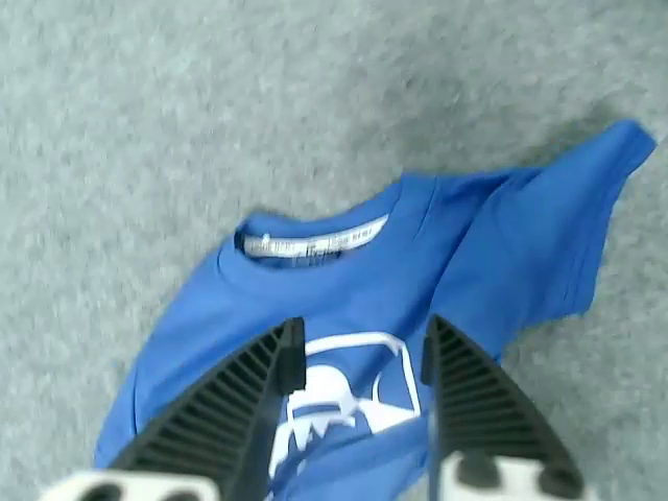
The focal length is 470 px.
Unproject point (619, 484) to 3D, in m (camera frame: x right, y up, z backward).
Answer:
(0.160, -0.130, -0.262)

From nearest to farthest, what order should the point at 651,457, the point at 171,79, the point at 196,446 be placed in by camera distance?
the point at 196,446
the point at 651,457
the point at 171,79

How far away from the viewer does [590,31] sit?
0.278 metres

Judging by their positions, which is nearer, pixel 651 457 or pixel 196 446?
pixel 196 446

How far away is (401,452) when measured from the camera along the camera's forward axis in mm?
265

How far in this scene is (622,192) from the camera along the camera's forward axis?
10.63 inches

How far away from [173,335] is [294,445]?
0.098 m

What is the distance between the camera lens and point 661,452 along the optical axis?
0.852ft

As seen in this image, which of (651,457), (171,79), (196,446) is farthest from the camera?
(171,79)

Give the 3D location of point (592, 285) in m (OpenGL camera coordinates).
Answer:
(0.146, -0.019, -0.266)

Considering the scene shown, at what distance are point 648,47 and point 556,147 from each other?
0.078m

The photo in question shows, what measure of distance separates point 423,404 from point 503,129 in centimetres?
16.8

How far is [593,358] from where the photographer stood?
0.268 m

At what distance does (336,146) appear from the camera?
297mm

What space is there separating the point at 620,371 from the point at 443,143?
16.4cm

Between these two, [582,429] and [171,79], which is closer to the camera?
[582,429]

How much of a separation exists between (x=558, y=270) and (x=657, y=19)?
0.524 ft

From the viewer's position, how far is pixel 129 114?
0.319 m

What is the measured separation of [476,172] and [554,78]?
71 millimetres

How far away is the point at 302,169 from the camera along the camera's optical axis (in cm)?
29.9

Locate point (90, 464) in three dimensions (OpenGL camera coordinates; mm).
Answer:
(-158, -139, -309)

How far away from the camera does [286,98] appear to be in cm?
30.4

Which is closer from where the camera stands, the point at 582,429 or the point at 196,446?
the point at 196,446
